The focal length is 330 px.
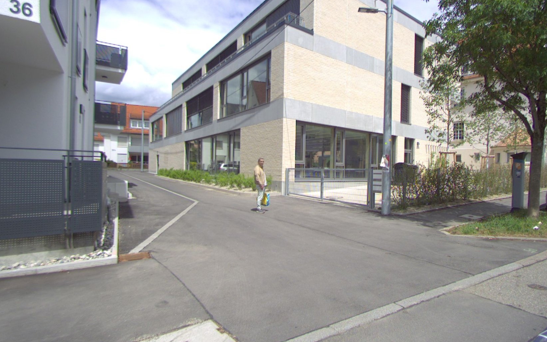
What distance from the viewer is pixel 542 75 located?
791cm

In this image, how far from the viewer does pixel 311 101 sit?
55.6ft

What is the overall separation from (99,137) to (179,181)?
51.3 m

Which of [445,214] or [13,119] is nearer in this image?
[13,119]

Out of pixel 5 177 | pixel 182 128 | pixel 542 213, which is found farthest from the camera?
pixel 182 128

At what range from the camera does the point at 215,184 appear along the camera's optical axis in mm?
19589

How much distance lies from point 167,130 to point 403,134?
26538mm

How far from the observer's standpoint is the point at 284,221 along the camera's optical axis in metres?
8.78

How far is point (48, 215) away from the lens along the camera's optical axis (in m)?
4.68

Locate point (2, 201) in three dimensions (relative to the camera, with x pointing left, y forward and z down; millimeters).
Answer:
(3456, 4336, 379)

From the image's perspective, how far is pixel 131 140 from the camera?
5656 cm

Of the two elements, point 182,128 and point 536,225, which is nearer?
point 536,225

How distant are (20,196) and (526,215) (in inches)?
437

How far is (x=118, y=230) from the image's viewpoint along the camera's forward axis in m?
6.94

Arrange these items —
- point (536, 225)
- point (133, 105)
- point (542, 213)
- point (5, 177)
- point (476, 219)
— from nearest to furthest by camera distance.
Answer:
point (5, 177), point (536, 225), point (476, 219), point (542, 213), point (133, 105)

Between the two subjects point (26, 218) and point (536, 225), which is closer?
point (26, 218)

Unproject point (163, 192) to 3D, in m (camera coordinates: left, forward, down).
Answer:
(5.49, 16.68, 1.05)

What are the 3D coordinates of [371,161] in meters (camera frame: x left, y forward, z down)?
(-6.15, 20.62, -0.55)

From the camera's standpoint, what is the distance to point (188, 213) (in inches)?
399

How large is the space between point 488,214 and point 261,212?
7.14 metres

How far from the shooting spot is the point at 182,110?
31.5 metres

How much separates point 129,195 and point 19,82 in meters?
8.76

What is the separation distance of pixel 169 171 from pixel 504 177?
24.9 metres
